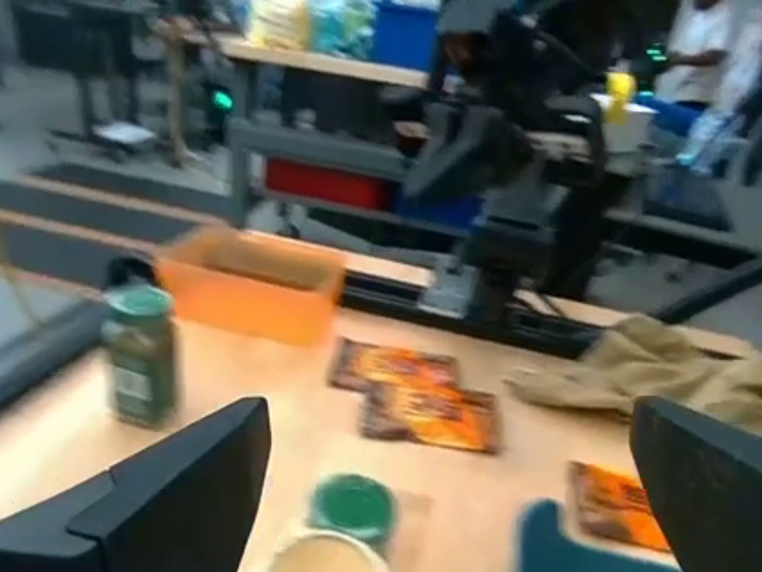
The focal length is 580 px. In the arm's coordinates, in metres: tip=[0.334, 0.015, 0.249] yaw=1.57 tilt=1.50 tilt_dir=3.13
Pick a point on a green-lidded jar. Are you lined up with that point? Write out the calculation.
Green-lidded jar: pixel (354, 502)
Where the gripper would land, going straight down: below the image
Error right in the image ≈ -0.011 m
Error up in the image ≈ 0.140 m
Image right, in the arm's axes = (cos(yaw), sin(yaw)) = (cos(1.57), sin(1.57)) = (0.001, 1.000)
Image up, in the arm's axes = (-sin(yaw), cos(yaw)) = (-1.000, 0.001)
Move = error right × image right + error up × image up = -0.011 × (0.001, 1.000) + 0.140 × (-1.000, 0.001) = (-0.140, -0.011) m
New position = tip + move = (0.334, 0.015) + (-0.140, -0.011) = (0.194, 0.004) m
Distance to move = √((-0.140)² + (-0.011)²) = 0.140 m
Lined up (within 0.02 m)? 0.140 ≥ 0.02, so no
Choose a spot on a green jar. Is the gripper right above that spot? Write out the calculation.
Green jar: pixel (139, 333)
Where the gripper would land, going straight down: below the image
Error right in the image ≈ -0.184 m
Error up in the image ≈ 0.305 m
Image right, in the arm's axes = (cos(yaw), sin(yaw)) = (cos(1.57), sin(1.57)) = (0.001, 1.000)
Image up, in the arm's axes = (-sin(yaw), cos(yaw)) = (-1.000, 0.001)
Move = error right × image right + error up × image up = -0.184 × (0.001, 1.000) + 0.305 × (-1.000, 0.001) = (-0.305, -0.184) m
New position = tip + move = (0.334, 0.015) + (-0.305, -0.184) = (0.029, -0.169) m
Distance to move = √((-0.305)² + (-0.184)²) = 0.356 m
Lined up (within 0.02 m)? 0.356 ≥ 0.02, so no
